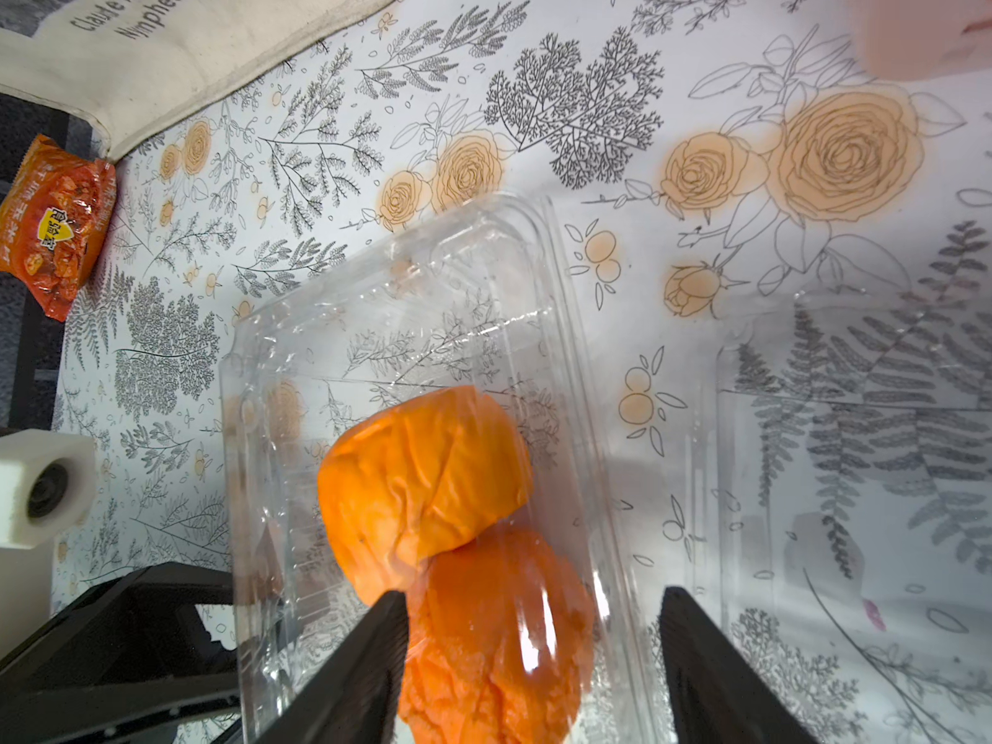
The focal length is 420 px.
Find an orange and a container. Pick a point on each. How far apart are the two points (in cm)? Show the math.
Orange: pixel (425, 473), depth ≈ 12.8 cm
Container: pixel (446, 308), depth ≈ 20.0 cm
Gap across the image ≈ 5.9 cm
Depth gap = 20.0 - 12.8 = 7.2 cm
Straight-line distance = √(gap across the image² + depth gap²) = √(5.9² + 7.2²) = 9.3 cm
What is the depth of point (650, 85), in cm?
16.3
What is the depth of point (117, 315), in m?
0.358
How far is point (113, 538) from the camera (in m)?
0.335
